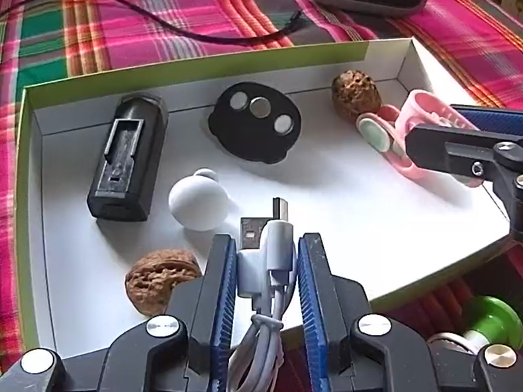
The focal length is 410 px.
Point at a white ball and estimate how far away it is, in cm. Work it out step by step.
Pixel: (196, 198)
Edges: (172, 216), (224, 190)
Apparent size = sqrt((224 - 172)**2 + (216 - 190)**2) = 58 px
True size ~ 2.5 cm
Distance = focal length * true size / apparent size = 410 * 2.5 / 58 = 17.7 cm
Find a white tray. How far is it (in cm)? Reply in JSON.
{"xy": [400, 237], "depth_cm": 19.2}
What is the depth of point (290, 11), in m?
0.335
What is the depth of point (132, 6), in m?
0.305
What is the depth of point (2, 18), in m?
0.290
